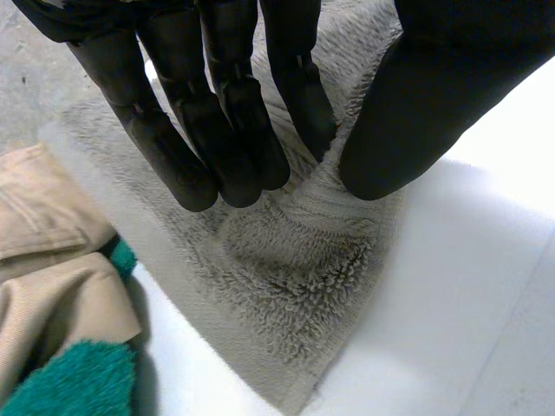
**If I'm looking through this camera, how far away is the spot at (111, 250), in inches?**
7.7 inches

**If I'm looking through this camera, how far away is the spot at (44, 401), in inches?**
4.7 inches

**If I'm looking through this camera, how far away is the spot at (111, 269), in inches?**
6.6 inches

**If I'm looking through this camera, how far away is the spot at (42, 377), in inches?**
4.9 inches

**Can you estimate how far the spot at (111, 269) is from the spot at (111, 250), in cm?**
3.1 centimeters

